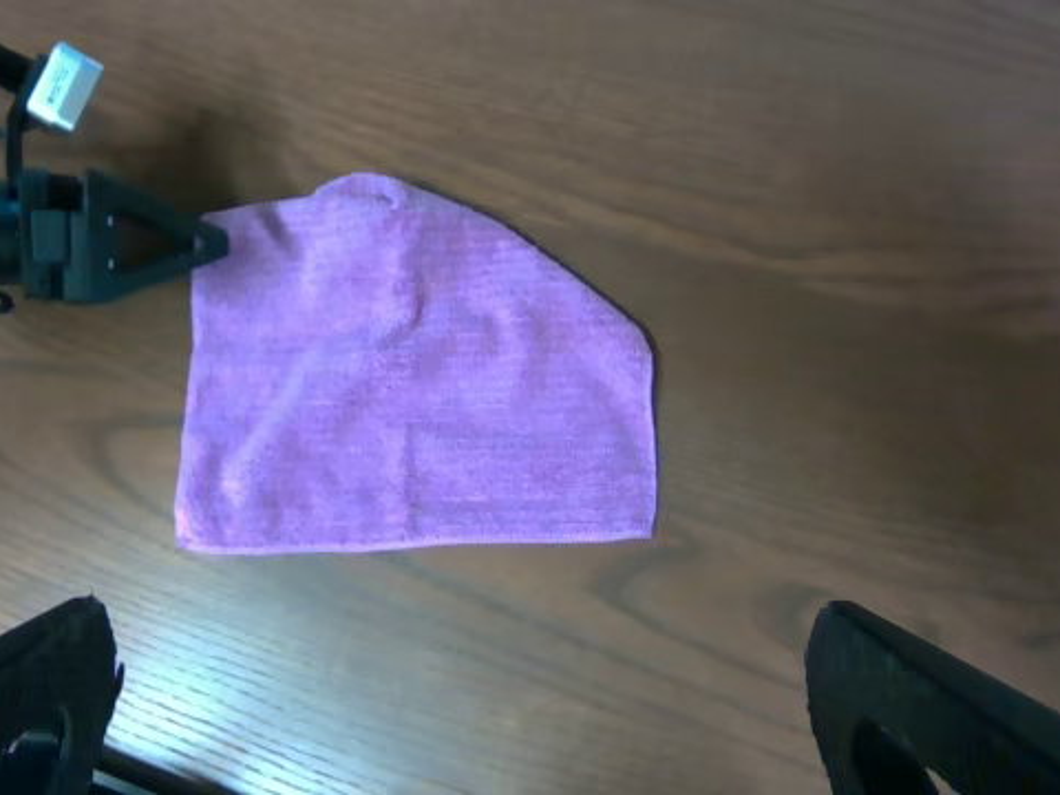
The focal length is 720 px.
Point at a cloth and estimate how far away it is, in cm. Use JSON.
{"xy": [420, 385], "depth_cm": 44.2}
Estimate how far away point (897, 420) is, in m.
0.419
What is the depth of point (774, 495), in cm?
41.3
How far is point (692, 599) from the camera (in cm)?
40.1
